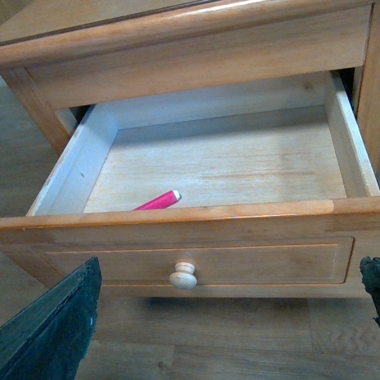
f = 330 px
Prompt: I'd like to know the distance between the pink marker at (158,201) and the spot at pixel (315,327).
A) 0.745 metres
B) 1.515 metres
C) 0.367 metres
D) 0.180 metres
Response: C) 0.367 metres

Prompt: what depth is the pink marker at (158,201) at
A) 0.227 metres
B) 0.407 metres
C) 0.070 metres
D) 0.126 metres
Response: B) 0.407 metres

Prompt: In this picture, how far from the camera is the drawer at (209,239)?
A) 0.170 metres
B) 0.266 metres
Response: B) 0.266 metres

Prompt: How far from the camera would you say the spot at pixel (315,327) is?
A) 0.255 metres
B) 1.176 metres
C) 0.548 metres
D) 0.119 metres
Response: C) 0.548 metres

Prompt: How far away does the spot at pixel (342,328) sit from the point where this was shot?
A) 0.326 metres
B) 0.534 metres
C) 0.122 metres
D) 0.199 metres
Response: B) 0.534 metres

